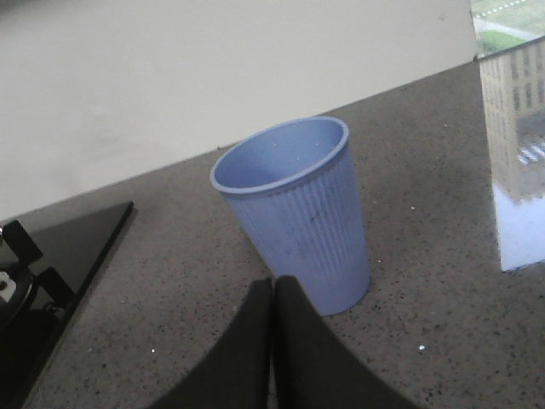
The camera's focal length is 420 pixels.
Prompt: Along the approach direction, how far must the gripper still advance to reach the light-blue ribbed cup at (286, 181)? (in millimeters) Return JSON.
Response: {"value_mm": 90}

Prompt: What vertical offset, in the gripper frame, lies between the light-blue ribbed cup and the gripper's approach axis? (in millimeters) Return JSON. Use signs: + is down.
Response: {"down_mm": -8}

